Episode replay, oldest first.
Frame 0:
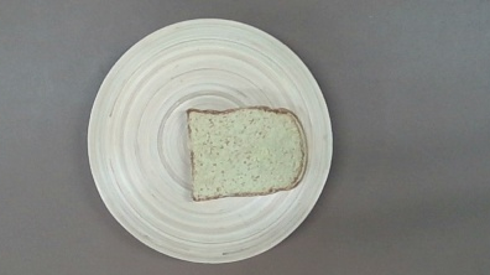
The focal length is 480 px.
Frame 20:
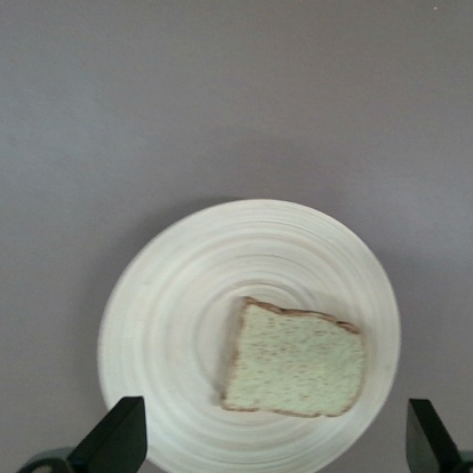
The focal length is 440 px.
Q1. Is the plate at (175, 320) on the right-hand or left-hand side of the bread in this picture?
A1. left

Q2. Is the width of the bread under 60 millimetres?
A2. no

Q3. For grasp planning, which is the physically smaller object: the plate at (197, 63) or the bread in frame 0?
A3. bread

